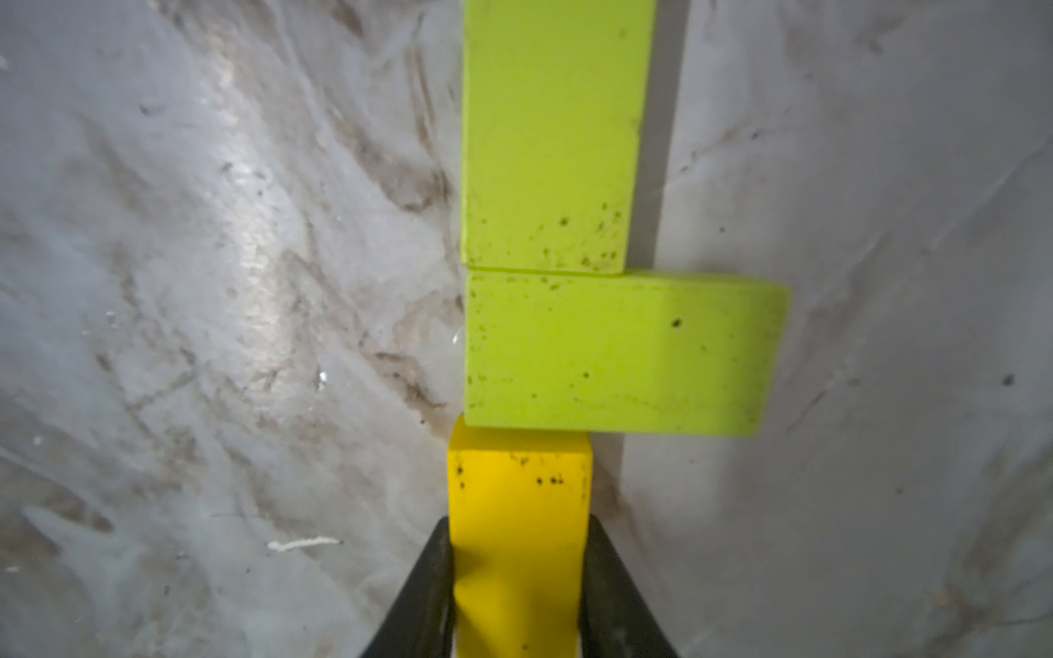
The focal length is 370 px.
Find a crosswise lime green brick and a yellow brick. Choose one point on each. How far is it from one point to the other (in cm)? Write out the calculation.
Crosswise lime green brick: at (620, 353), depth ~ 7.0 cm
Yellow brick: at (520, 489), depth ~ 7.7 cm
Offset across the image ~ 3.3 cm
Depth offset = 7.7 - 7.0 = 0.7 cm
Straight-line distance = sqrt(offset across the image**2 + depth offset**2) = sqrt(3.3**2 + 0.7**2) = 3.4 cm
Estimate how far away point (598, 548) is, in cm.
8.0
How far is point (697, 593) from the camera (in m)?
0.10
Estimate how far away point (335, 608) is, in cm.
10.3
